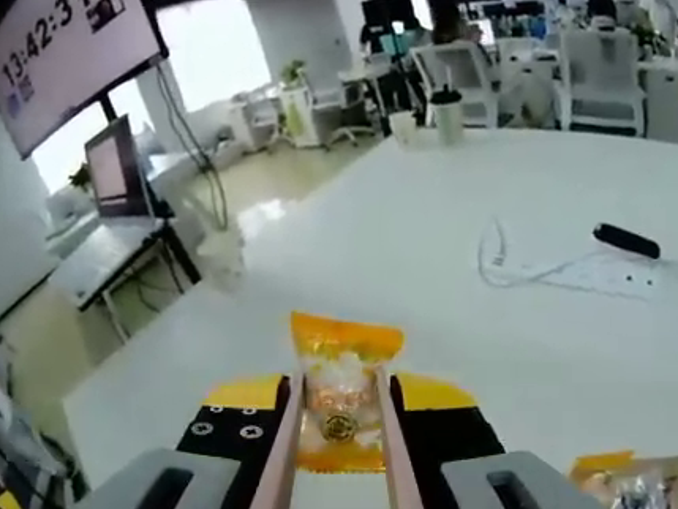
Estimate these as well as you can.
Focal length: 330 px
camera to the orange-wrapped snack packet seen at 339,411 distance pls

12 centimetres

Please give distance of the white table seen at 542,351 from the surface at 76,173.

289 centimetres

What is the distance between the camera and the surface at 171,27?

352 centimetres

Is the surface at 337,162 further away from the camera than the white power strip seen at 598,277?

yes

